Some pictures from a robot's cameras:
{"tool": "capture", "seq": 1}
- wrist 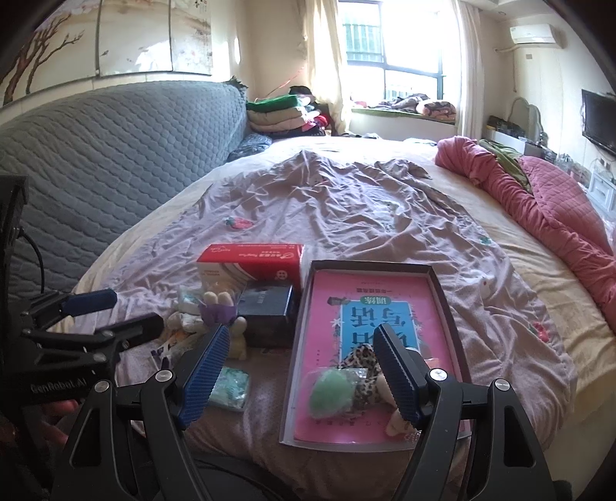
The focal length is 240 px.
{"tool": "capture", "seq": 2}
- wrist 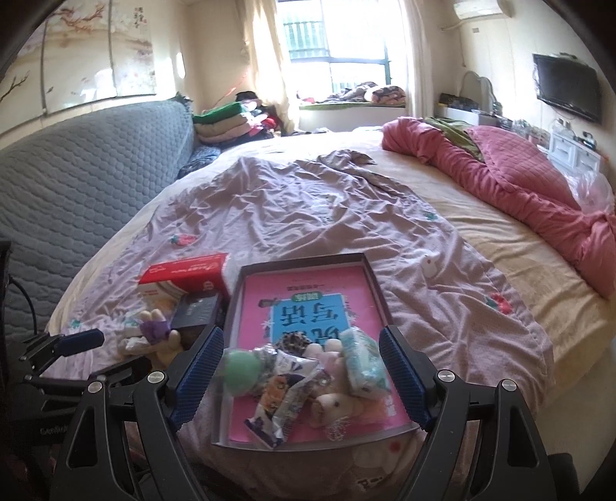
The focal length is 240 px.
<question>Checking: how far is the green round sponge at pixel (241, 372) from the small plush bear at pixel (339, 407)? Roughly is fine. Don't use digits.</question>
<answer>One hundred sixteen millimetres.</answer>
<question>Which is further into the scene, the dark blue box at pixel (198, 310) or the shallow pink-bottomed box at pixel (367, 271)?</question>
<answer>The shallow pink-bottomed box.</answer>
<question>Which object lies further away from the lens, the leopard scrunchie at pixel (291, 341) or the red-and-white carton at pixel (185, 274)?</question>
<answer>The red-and-white carton.</answer>
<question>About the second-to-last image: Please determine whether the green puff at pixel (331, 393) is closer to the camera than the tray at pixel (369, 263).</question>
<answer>Yes.</answer>
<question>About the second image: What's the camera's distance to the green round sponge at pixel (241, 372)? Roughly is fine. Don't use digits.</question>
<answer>Two hundred forty-six millimetres.</answer>
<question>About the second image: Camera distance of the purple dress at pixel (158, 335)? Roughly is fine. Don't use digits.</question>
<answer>Two hundred seventy-six millimetres.</answer>
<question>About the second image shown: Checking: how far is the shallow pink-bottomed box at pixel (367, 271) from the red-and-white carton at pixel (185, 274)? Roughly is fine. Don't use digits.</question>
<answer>Three hundred six millimetres.</answer>
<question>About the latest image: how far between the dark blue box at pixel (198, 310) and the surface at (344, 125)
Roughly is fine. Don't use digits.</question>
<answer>Two thousand nine hundred ninety-four millimetres.</answer>
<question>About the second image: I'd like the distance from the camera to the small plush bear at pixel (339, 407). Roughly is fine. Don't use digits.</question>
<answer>Two hundred eleven millimetres.</answer>
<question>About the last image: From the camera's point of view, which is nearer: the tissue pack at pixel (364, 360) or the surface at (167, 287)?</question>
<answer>The tissue pack at pixel (364, 360).</answer>
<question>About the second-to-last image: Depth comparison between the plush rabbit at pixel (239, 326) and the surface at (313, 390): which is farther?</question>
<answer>The plush rabbit at pixel (239, 326).</answer>
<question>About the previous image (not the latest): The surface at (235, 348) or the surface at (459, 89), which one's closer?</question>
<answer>The surface at (235, 348).</answer>
